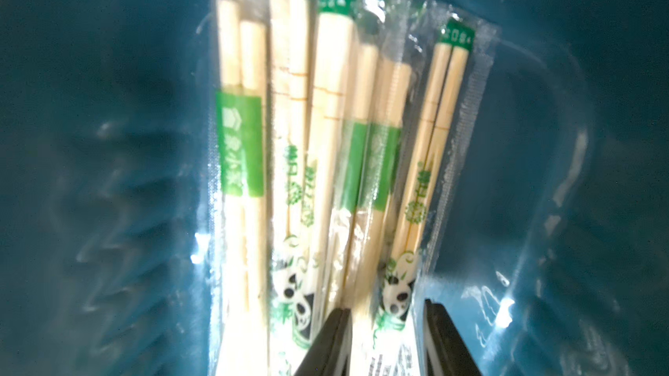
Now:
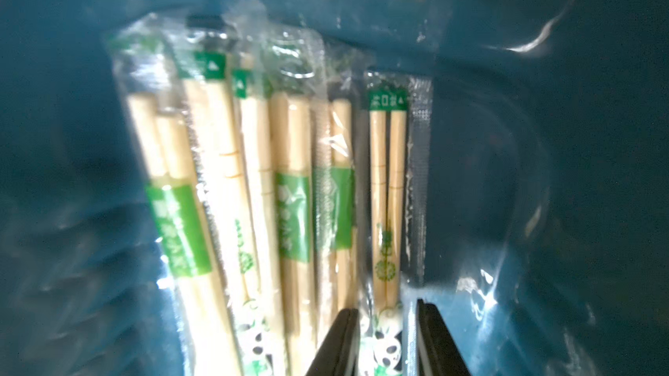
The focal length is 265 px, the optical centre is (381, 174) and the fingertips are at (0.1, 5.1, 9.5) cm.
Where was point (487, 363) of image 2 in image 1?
[502, 353]
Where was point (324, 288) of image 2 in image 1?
[356, 247]
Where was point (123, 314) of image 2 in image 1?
[154, 250]
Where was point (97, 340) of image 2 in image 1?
[121, 275]
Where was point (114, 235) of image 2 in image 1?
[151, 162]
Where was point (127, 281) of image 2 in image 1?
[162, 214]
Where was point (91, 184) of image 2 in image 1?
[132, 98]
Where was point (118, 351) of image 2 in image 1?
[145, 288]
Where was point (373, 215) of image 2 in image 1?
[416, 153]
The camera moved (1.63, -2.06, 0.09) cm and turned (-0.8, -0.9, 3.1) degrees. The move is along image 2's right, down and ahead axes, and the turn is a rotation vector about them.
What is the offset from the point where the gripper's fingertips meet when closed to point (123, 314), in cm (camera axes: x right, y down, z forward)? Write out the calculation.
Same point in image 1: (154, 250)
Lens distortion: small
Corrected for the turn = (154, 250) rotated by (0.8, 0.9, -3.1) degrees = (166, 257)
Shift in y = 257 - 314 = -57 px
Pixels from centre = 257 - 174 = 83 px
Depth = (focal length × move down - pixels from centre × move ahead) / shift = (265 × (-2.06) - 83 × 0.09) / (-57) = (-545.9 - 7.47) / (-57) = -553.37 / (-57) = 9.7 cm
Right of the camera ≈ -9.5 cm
Down from the camera ≈ 4.8 cm
From the fingertips = (right, down, depth) - fingertips = (-9.5, 4.8, 9.7) - (0.1, 5.1, 9.5) = (-9.6, -0.3, 0.2) cm
Would the fingertips close on that exact spot? no
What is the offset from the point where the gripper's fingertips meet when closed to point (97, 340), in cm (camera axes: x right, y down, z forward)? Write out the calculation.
Same point in image 1: (121, 275)
Lens distortion: small
Corrected for the turn = (121, 275) rotated by (0.8, 0.9, -3.1) degrees = (136, 283)
Shift in y = 283 - 340 = -57 px
Pixels from centre = 283 - 174 = 109 px
Depth = (focal length × move down - pixels from centre × move ahead) / shift = (265 × (-2.06) - 109 × 0.09) / (-57) = (-545.9 - 9.81) / (-57) = -555.71 / (-57) = 9.7 cm
Right of the camera ≈ -10.4 cm
Down from the camera ≈ 5.7 cm
From the fingertips = (right, down, depth) - fingertips = (-10.4, 5.7, 9.7) - (0.1, 5.1, 9.5) = (-10.5, 0.6, 0.2) cm
Would the fingertips close on that exact spot? no
